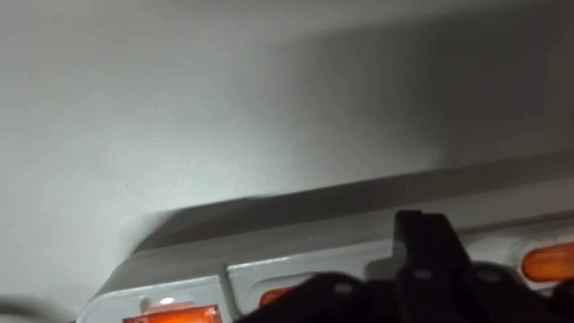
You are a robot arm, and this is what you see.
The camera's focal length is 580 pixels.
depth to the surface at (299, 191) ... 21.3 cm
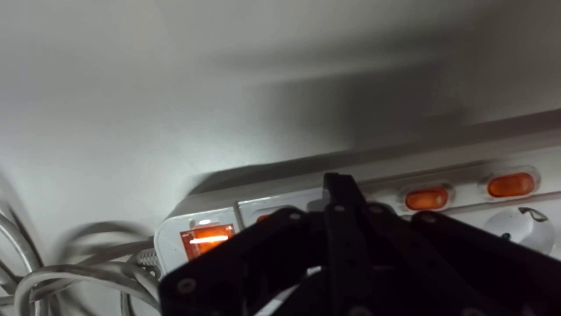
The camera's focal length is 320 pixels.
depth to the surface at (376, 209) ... 12.8 cm
